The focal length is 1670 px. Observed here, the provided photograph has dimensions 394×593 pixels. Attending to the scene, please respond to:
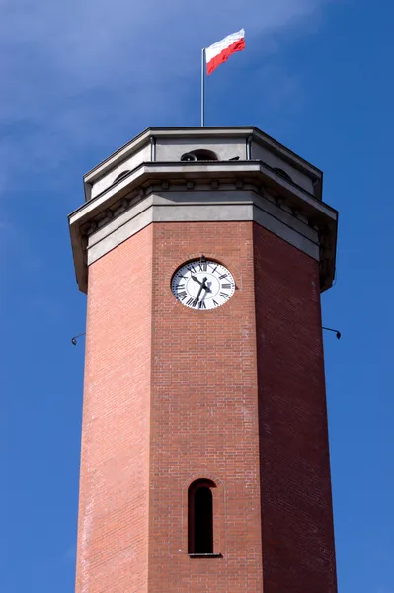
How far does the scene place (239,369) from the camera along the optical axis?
3609cm

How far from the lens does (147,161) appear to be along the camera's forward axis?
38.8m

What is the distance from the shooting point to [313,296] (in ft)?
127

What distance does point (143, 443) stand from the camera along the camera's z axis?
35.2 meters

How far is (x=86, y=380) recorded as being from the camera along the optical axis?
3788 cm

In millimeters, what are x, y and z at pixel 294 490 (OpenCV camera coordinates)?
(2072, 4114, 35344)

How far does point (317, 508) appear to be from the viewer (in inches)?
1403

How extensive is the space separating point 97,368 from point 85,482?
280 cm

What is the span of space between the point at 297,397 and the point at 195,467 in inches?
129

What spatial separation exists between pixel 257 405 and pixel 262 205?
5.42 m

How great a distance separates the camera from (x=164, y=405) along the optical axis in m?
35.5

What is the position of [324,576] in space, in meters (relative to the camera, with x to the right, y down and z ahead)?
(2.66, 5.84, 34.78)

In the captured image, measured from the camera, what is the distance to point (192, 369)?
36062 millimetres

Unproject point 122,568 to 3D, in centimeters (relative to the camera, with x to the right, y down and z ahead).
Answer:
(-152, 557, 3412)

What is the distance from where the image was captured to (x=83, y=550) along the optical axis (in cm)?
3534

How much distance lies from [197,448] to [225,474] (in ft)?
2.84

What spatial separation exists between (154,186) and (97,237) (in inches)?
83.8

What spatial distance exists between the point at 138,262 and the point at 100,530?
6.41m
